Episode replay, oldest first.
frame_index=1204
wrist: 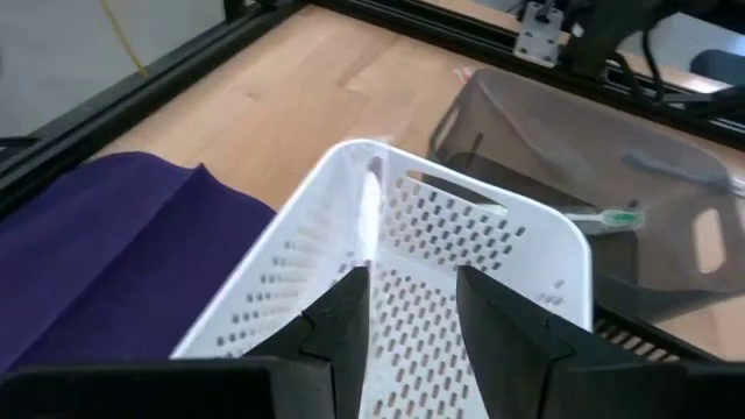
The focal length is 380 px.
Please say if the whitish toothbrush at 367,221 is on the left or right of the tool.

left

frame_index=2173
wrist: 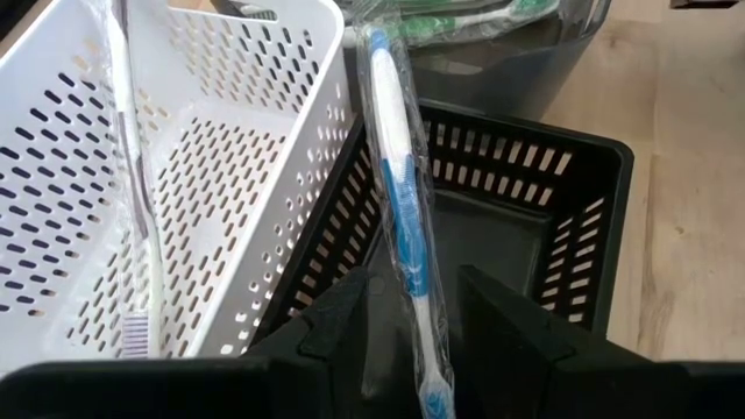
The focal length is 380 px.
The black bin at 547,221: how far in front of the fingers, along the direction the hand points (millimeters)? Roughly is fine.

approx. 80mm

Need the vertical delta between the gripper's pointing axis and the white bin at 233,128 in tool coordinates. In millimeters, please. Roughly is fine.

24mm up

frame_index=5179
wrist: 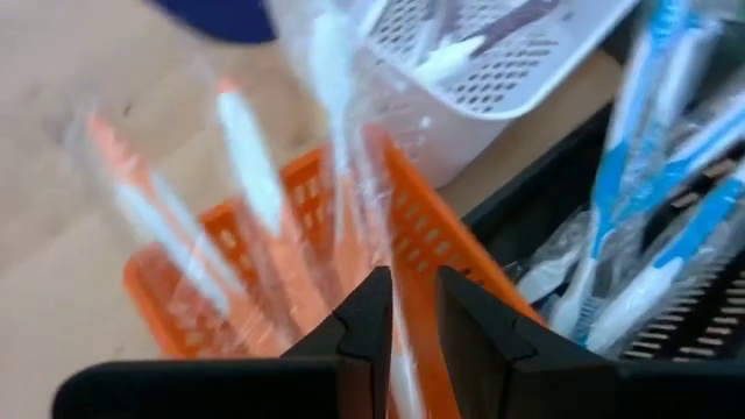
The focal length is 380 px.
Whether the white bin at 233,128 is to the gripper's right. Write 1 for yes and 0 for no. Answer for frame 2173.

0

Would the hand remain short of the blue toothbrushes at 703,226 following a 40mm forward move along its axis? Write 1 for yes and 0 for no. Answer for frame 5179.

1

